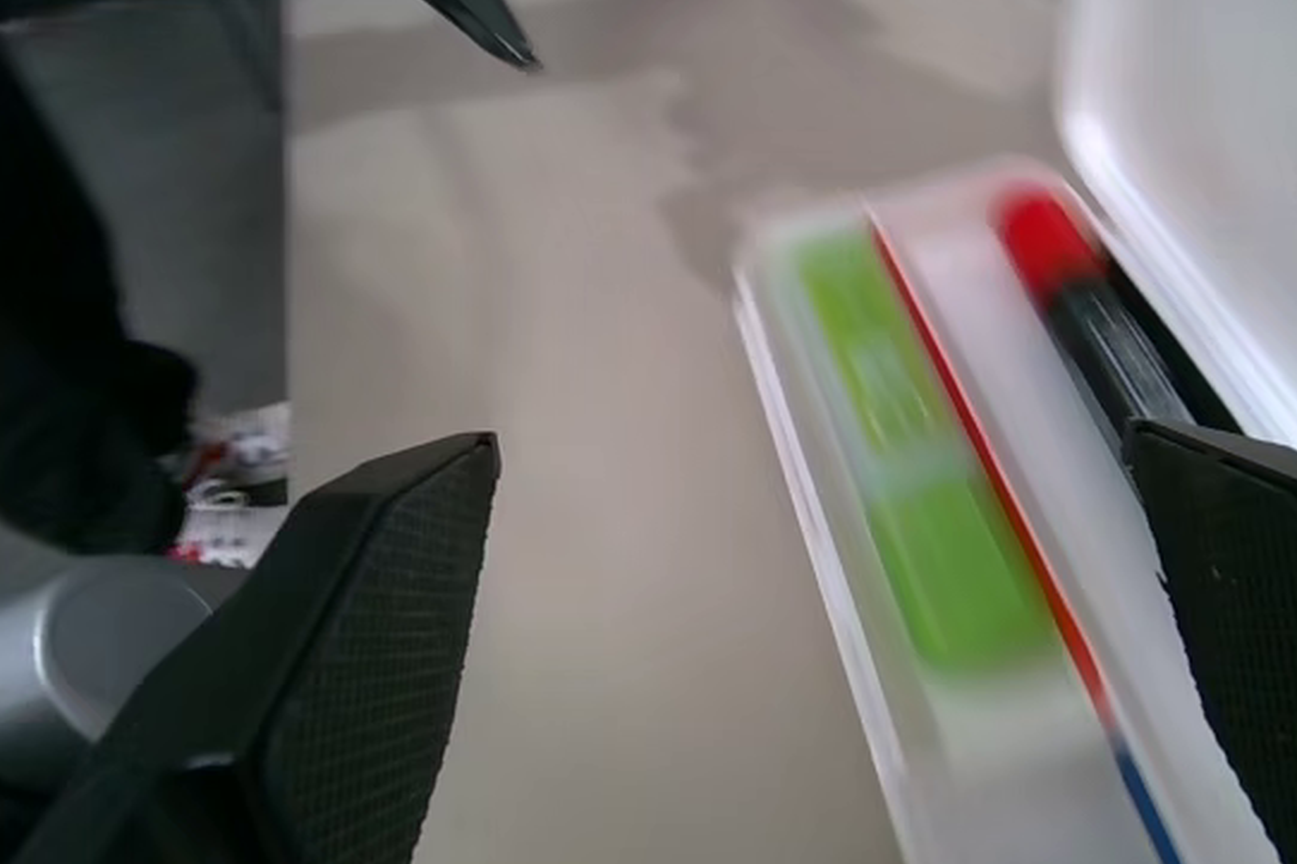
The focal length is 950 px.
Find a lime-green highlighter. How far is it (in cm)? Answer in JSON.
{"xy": [951, 551], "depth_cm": 16.9}
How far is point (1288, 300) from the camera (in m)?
0.177
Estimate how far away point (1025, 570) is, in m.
0.167
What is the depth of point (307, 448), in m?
0.223
